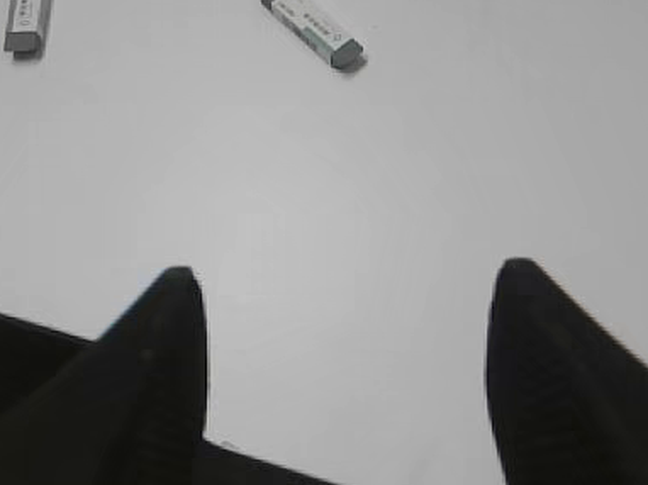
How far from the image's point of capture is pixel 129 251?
369 millimetres

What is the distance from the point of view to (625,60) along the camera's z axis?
38.7 centimetres

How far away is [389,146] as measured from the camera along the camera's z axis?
37.9 centimetres

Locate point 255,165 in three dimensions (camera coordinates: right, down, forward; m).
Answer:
(-0.031, -0.035, 0.380)

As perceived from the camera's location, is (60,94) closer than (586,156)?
No

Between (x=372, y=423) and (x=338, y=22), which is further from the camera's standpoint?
(x=338, y=22)

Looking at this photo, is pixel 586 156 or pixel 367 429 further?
pixel 586 156

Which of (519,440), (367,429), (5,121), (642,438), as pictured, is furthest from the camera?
(5,121)

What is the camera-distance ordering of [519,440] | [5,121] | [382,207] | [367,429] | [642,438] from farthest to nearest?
[5,121] > [382,207] > [367,429] > [519,440] > [642,438]

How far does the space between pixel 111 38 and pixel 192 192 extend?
3.93 inches

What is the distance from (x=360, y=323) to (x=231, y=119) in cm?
11.6

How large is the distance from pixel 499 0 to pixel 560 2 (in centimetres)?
3.0

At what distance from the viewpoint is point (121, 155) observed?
388 millimetres

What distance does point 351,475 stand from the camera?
1.072 feet

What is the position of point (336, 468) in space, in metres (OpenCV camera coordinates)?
(0.005, 0.085, 0.328)

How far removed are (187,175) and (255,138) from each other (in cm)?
3.5

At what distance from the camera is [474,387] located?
0.335 meters

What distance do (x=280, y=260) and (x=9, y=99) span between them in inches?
6.28

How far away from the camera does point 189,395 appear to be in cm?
11.2

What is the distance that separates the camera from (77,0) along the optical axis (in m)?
0.425

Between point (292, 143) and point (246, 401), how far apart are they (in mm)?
117

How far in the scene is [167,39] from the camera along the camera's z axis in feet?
1.350

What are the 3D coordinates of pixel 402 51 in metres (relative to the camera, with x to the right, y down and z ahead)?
(0.038, -0.093, 0.398)
